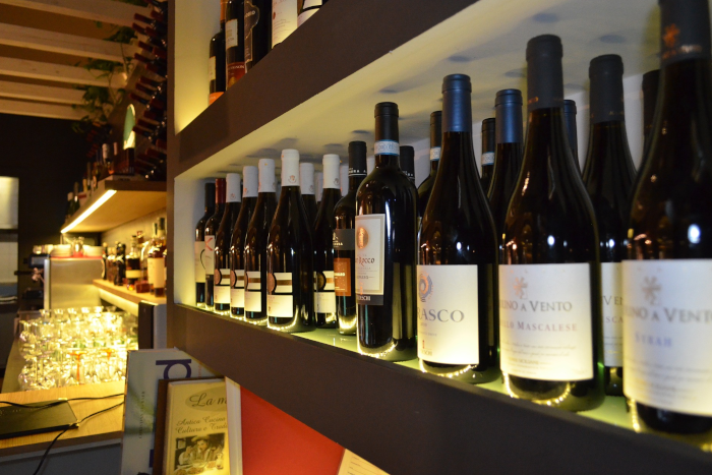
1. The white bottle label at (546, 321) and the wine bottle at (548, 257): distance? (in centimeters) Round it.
It comes to 6 cm.
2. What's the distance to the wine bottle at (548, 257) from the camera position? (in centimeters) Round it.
It's roughly 59 cm from the lens.
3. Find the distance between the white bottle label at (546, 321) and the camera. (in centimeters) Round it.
The camera is 55 cm from the white bottle label at (546, 321).
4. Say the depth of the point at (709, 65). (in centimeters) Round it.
Maybe 50 cm.
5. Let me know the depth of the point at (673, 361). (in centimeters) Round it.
Roughly 47 cm.
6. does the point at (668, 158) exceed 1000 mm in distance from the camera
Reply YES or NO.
NO
